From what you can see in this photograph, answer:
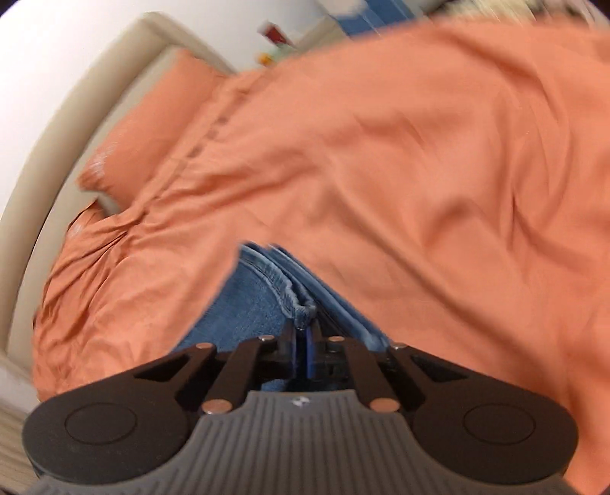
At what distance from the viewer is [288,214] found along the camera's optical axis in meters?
0.293

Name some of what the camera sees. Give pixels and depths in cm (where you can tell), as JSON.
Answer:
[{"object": "pillow", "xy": [153, 125], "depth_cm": 81.1}, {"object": "orange duvet", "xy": [419, 171], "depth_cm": 19.4}, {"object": "jeans", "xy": [263, 304]}]

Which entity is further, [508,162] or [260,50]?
[260,50]

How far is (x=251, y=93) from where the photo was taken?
2.288 ft

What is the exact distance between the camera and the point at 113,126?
91.3cm

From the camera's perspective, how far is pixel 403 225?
178mm

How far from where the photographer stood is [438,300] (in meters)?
0.160

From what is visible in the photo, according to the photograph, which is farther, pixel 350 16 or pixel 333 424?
pixel 350 16

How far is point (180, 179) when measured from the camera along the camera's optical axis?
1.995 ft

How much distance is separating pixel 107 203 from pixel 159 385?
1187 mm

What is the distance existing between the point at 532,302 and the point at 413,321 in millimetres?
77

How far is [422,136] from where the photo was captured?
0.676ft

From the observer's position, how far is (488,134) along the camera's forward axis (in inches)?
5.83

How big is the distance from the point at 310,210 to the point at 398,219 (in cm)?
10.9

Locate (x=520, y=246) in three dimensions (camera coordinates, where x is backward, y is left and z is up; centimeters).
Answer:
(-13.2, -12.8, 0.6)

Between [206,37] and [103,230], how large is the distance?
1.010m

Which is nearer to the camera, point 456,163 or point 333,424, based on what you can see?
point 333,424

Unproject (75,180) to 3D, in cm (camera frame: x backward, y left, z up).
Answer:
(-88.3, 95.2, 32.2)
